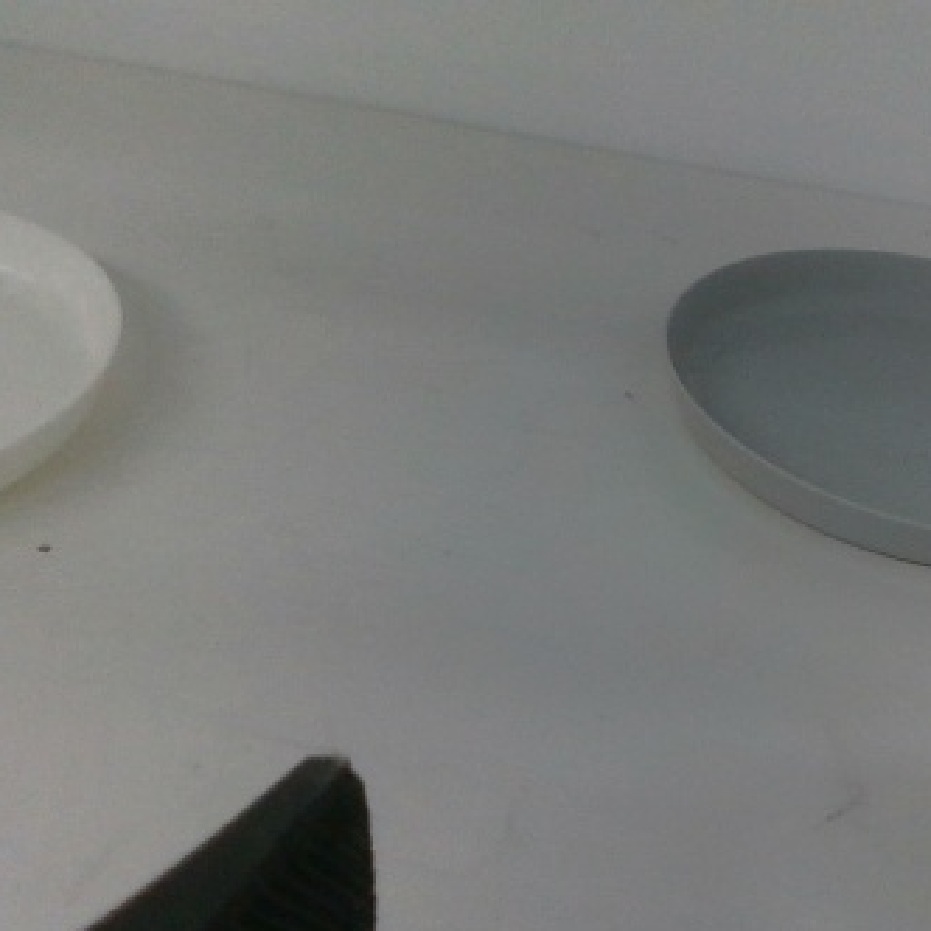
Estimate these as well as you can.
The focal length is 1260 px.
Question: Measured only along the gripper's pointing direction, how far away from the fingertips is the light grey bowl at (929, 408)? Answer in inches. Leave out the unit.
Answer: 13.2

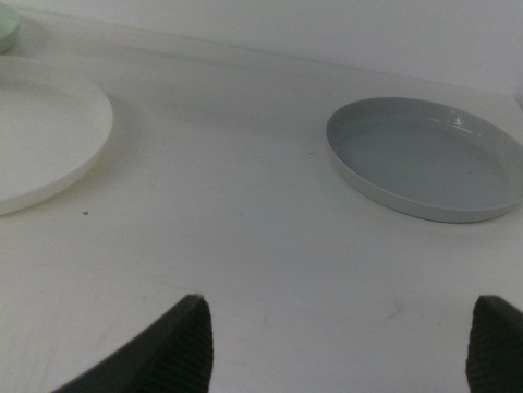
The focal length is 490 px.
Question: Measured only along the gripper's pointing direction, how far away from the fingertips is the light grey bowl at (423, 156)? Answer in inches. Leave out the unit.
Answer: 13.4

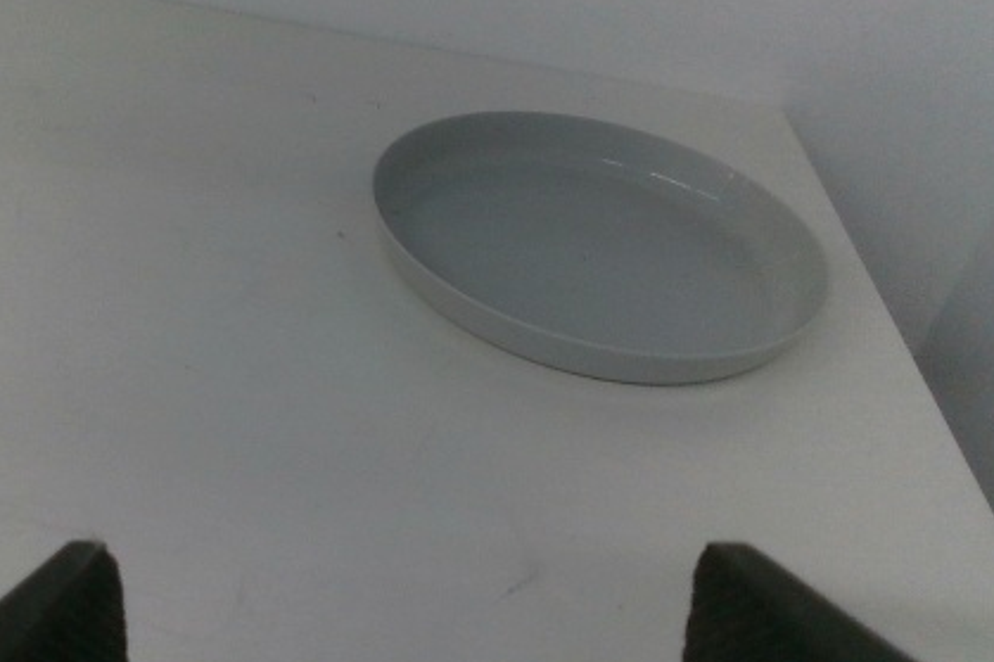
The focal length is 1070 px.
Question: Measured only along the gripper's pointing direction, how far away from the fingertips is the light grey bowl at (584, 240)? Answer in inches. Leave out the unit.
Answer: 13.4

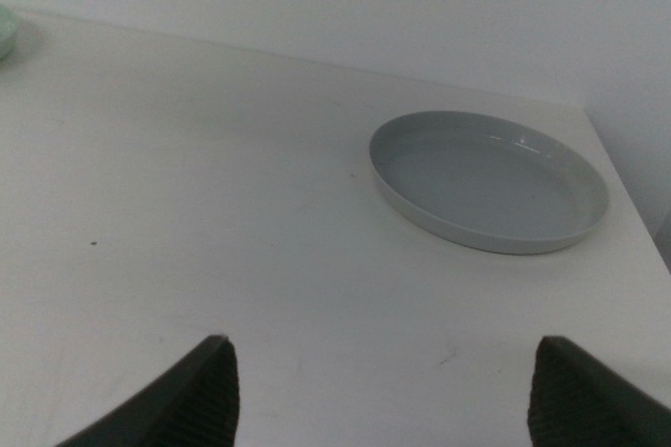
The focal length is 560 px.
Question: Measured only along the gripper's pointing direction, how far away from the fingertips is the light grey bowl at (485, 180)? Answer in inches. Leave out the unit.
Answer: 13.2

